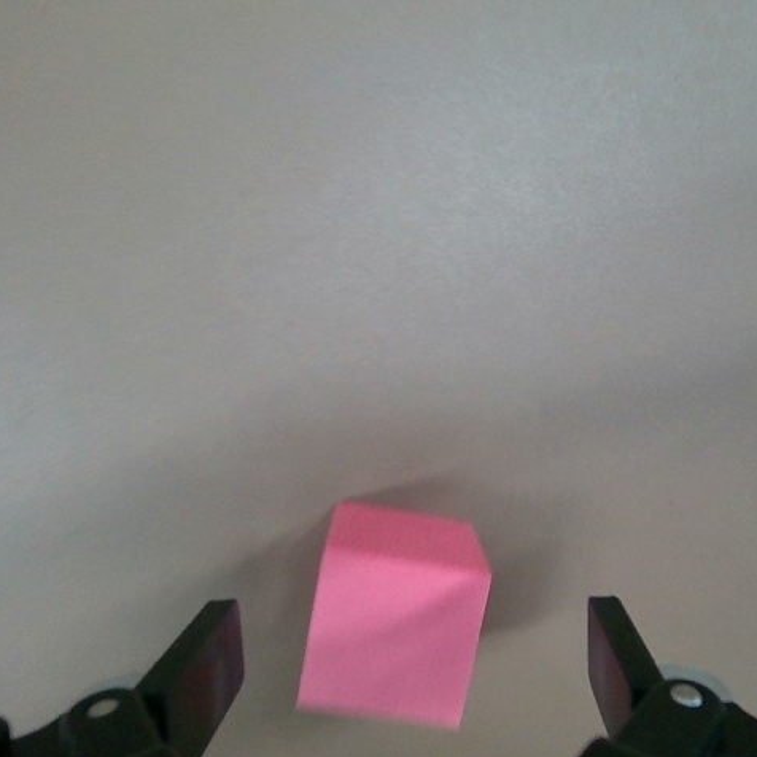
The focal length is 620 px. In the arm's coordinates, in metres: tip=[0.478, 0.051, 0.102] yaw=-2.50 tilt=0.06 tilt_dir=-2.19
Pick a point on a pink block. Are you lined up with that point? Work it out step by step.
Pink block: at (406, 576)
Where the gripper would land: (417, 495)
Offset right in the image ≈ -0.003 m
Offset up in the image ≈ -0.013 m
Image right, in the arm's axes = (cos(yaw), sin(yaw)) = (cos(-2.50), sin(-2.50)) = (-0.801, -0.598)
Image up, in the arm's axes = (-sin(yaw), cos(yaw)) = (0.598, -0.801)
Move = offset right * image right + offset up * image up = -0.003 * (-0.801, -0.598) + (-0.013) * (0.598, -0.801) = (-0.005, 0.012) m
New position = tip + move = (0.478, 0.051) + (-0.005, 0.012) = (0.473, 0.063) m
Length of the move = sqrt((-0.005)^2 + 0.012^2) = 0.013 m
Lined up (within 0.02 m)? 0.013 < 0.02, so yes
